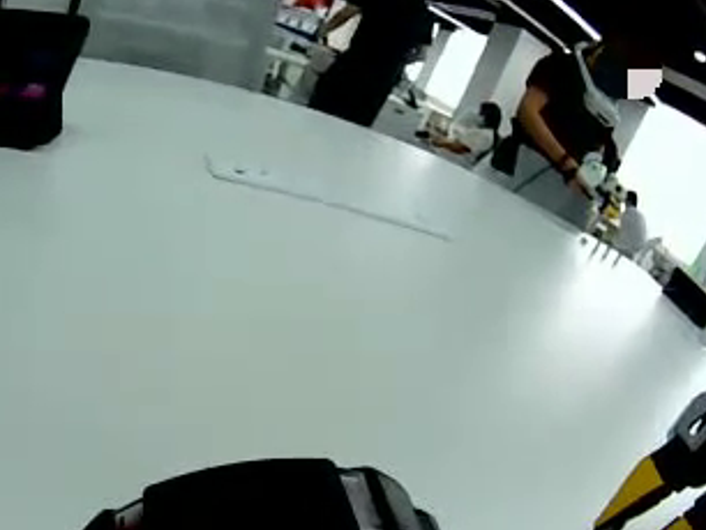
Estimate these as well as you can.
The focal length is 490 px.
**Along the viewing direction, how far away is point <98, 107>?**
0.537 meters

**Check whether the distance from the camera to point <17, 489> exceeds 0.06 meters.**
yes

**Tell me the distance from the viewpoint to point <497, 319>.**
0.446 meters

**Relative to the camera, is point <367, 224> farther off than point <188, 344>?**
yes

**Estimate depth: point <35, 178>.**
0.318 meters

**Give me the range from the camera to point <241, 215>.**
0.395 meters

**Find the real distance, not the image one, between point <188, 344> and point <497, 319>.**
0.307 meters

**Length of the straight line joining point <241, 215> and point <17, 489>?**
0.295 meters

